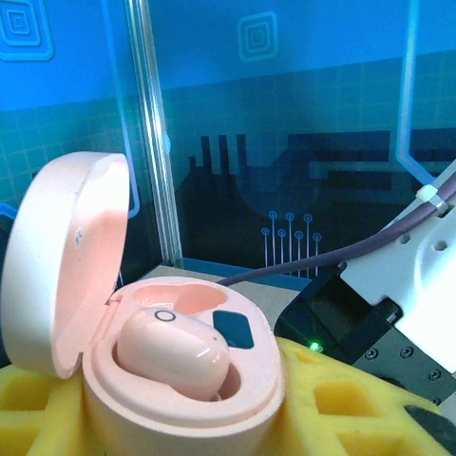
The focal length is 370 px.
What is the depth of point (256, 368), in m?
0.073
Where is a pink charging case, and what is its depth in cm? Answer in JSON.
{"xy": [135, 408], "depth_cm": 6.3}
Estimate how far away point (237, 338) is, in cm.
8.1
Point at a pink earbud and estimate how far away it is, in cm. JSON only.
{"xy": [169, 347], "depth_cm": 6.8}
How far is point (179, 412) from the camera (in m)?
0.062
